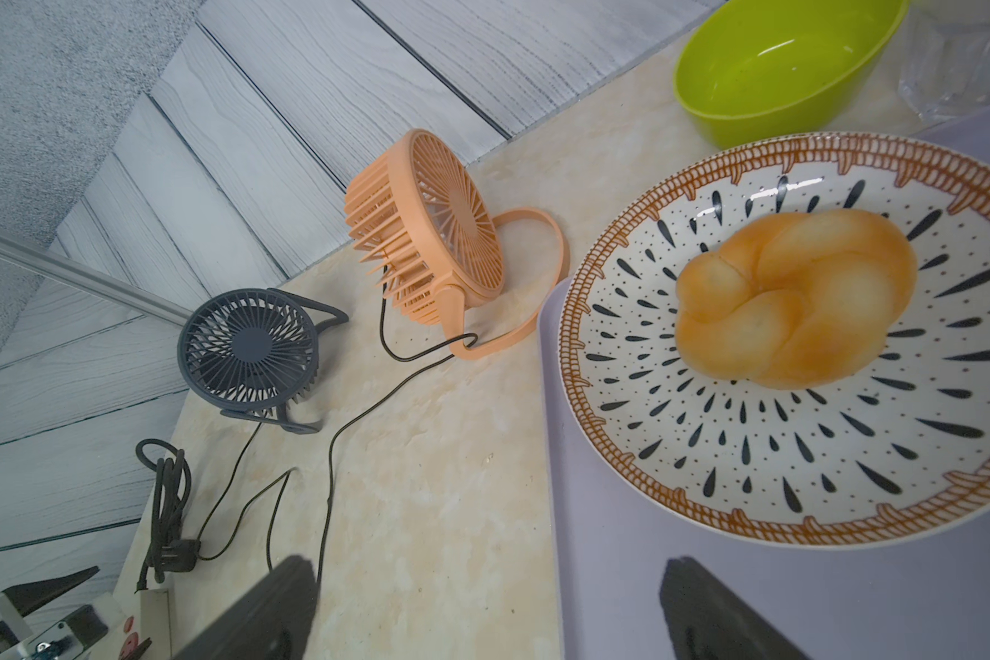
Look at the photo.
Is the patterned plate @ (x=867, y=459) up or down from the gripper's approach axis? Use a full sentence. To aim directly at the patterned plate @ (x=867, y=459), the end effector must shift, in its own frame, down.
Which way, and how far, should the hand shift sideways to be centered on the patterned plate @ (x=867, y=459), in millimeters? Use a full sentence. Laterally, the patterned plate @ (x=867, y=459) lies away from the gripper tips by 162 millimeters to the right.
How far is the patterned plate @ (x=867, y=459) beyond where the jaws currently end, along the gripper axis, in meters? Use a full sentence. To be level with the patterned plate @ (x=867, y=459), the gripper must still advance 0.064 meters.
